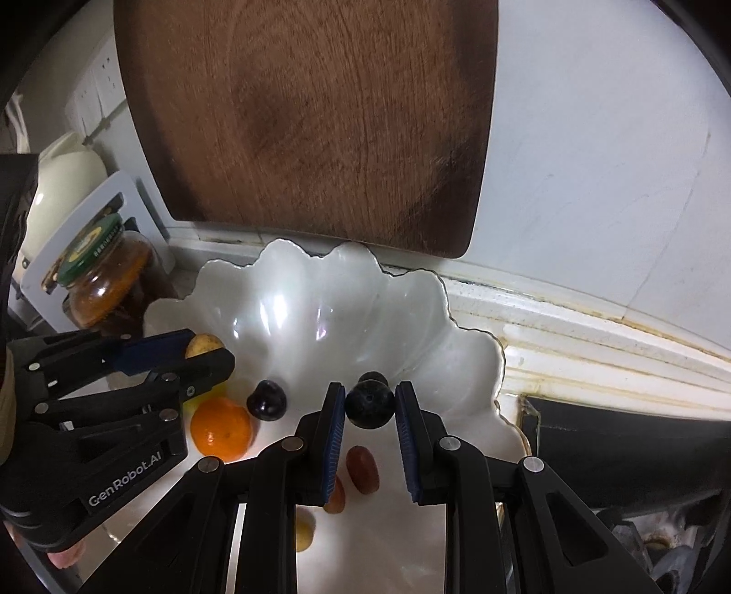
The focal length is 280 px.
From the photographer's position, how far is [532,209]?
0.14m

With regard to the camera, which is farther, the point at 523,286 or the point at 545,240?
the point at 523,286

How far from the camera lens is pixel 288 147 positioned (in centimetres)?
13.2

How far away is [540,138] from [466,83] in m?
0.06

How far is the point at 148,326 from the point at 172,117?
16.5 centimetres

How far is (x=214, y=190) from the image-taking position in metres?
0.17

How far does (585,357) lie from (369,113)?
255 mm

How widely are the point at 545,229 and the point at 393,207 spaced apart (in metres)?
0.10

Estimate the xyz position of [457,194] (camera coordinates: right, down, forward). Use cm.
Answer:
(4.2, -5.8, 12.3)

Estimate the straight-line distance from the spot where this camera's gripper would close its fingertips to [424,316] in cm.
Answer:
7.7

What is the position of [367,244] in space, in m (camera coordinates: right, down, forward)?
(-0.002, -0.052, 0.207)

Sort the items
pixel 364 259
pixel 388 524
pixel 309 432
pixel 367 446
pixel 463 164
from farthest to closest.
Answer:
pixel 364 259
pixel 367 446
pixel 388 524
pixel 463 164
pixel 309 432

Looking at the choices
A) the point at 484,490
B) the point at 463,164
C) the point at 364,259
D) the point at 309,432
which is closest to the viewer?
the point at 484,490

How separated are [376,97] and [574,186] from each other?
121 mm

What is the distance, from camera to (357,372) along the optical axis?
0.693 ft

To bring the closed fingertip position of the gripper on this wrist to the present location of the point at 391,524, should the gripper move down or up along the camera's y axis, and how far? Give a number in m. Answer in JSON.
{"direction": "down", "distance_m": 0.093}

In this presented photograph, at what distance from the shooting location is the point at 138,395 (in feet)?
0.24

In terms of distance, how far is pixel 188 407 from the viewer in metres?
0.17

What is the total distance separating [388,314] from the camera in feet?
0.68

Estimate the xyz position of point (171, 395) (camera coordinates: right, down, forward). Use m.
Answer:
(-0.078, 0.032, 0.088)

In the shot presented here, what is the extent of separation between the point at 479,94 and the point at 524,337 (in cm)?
19.2

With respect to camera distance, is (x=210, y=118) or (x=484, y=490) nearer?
(x=484, y=490)

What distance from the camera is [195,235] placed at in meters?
0.28

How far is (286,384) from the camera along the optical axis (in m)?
0.21

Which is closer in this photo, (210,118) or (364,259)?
(210,118)

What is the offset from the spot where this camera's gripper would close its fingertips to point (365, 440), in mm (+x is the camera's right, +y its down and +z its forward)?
(-4, 50, 50)

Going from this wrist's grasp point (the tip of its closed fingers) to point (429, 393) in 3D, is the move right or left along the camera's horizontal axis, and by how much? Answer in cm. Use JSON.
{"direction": "right", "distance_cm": 4.0}
